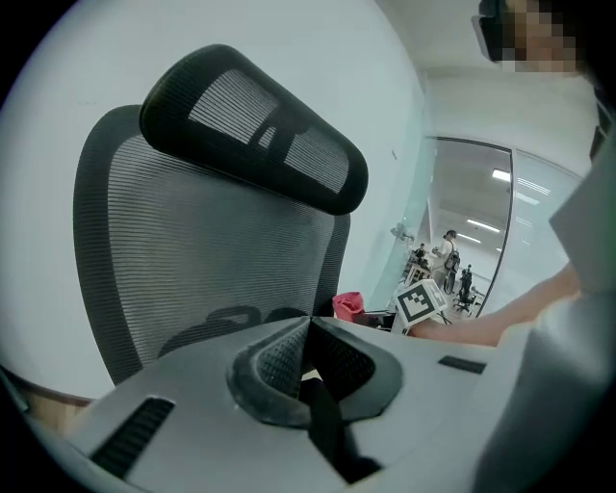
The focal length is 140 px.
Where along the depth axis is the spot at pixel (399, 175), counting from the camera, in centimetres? Approx. 78.5 centimetres
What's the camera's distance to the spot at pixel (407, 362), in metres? Approx. 0.046 metres
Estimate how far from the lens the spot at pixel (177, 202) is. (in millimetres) Approx. 145 millimetres
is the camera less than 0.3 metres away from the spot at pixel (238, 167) Yes
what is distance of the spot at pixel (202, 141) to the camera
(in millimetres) Approx. 119 millimetres
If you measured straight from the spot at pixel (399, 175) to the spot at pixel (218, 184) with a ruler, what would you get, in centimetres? Approx. 100.4 centimetres
